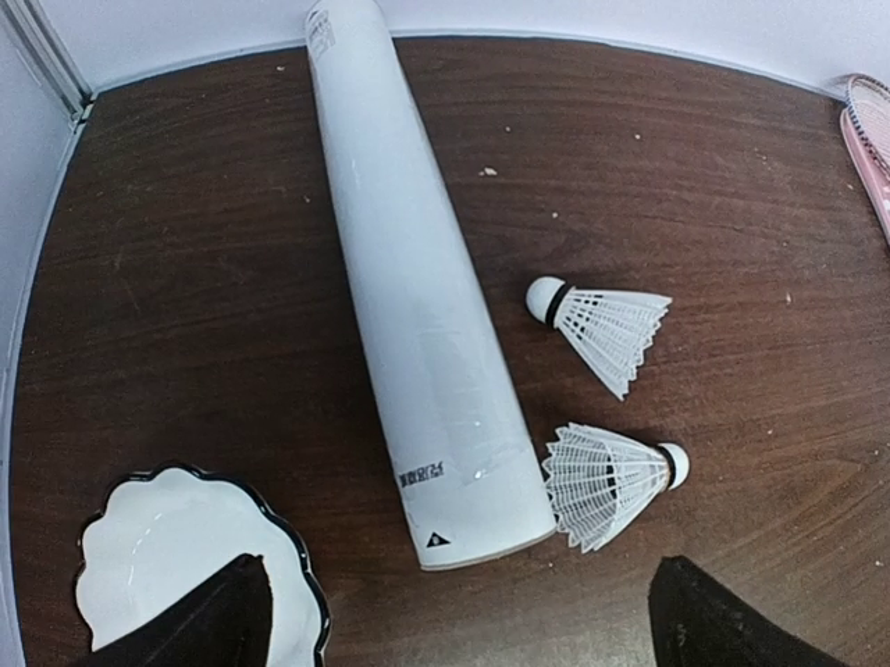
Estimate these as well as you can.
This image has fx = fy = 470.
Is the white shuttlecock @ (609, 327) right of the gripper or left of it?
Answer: Right, as far as I can tell.
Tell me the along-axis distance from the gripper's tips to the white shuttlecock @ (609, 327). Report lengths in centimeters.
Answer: 16.2 cm along the approach axis.
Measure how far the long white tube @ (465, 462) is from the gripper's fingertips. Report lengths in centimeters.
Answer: Close to 9.6 cm.
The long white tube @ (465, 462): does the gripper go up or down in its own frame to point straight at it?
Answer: Move the gripper down.
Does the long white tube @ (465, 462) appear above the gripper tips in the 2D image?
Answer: Yes.
